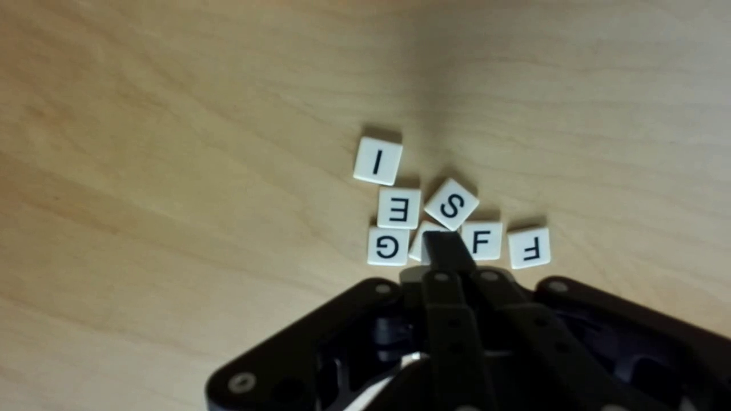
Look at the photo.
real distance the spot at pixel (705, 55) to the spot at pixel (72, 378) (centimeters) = 32.7
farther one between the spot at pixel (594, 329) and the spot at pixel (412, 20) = spot at pixel (412, 20)
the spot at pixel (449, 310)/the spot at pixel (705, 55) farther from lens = spot at pixel (705, 55)
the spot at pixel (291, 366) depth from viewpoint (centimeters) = 9.0
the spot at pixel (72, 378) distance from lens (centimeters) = 21.2
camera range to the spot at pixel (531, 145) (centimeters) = 18.5
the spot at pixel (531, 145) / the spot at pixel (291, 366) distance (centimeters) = 14.4
